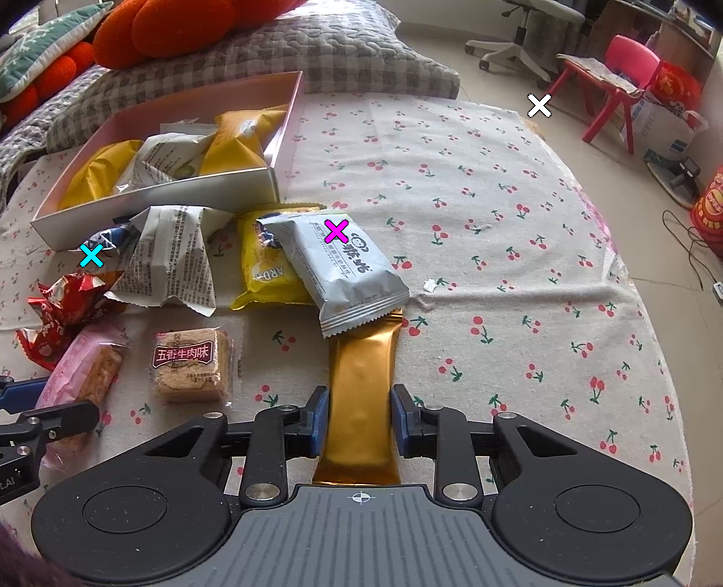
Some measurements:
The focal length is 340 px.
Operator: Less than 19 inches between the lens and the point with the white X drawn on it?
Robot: no
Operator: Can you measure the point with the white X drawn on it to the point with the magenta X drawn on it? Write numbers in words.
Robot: fifty-seven inches
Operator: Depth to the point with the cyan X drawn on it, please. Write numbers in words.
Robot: seven inches
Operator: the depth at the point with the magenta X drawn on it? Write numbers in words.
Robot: seven inches
